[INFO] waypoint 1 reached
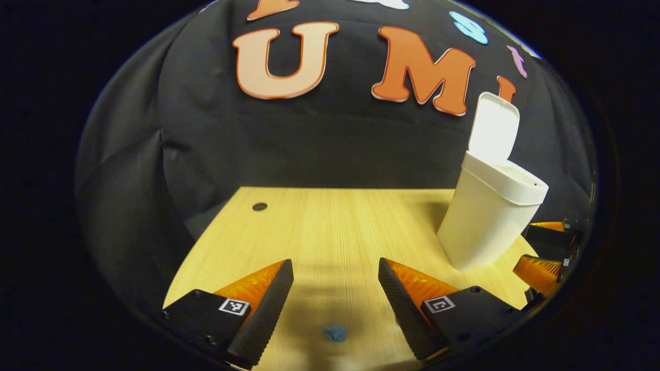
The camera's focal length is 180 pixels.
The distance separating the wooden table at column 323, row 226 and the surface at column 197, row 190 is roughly 49.7 cm.
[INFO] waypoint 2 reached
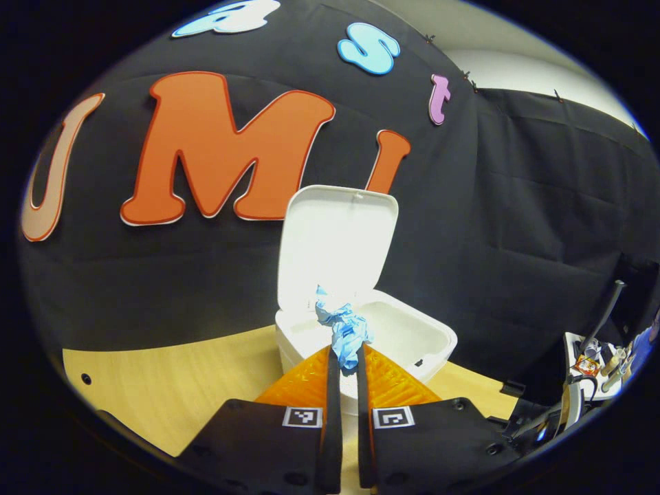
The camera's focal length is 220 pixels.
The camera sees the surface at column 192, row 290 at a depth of 37.6 cm.
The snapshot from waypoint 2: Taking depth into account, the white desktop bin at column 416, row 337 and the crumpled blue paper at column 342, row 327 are 24.9 cm apart.
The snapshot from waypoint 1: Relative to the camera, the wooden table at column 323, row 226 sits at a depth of 40.3 cm.
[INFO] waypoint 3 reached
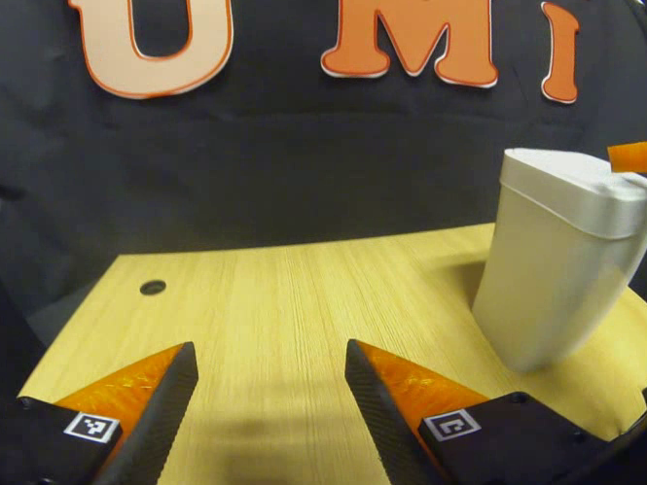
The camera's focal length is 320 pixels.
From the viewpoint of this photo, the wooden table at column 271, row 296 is 51.2 cm away.
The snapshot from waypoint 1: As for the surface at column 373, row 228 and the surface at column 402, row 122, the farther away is the surface at column 402, row 122.
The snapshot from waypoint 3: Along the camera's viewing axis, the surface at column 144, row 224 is 51.8 cm out.
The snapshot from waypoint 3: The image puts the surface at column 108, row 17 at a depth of 25.7 cm.
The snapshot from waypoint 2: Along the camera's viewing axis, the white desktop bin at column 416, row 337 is 31.6 cm out.
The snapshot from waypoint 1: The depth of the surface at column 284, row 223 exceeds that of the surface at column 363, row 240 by 5.8 cm.
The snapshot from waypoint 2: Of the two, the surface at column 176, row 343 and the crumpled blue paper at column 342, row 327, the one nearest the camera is the crumpled blue paper at column 342, row 327.
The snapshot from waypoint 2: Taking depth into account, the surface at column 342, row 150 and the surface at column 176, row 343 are 65.1 cm apart.
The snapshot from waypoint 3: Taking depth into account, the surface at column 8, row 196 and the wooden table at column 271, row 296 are 52.4 cm apart.
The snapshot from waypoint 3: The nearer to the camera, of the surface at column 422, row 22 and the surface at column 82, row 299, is the surface at column 422, row 22.
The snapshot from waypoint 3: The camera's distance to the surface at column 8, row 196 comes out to 32.4 cm.
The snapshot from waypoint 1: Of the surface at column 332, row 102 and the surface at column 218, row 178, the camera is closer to the surface at column 332, row 102.
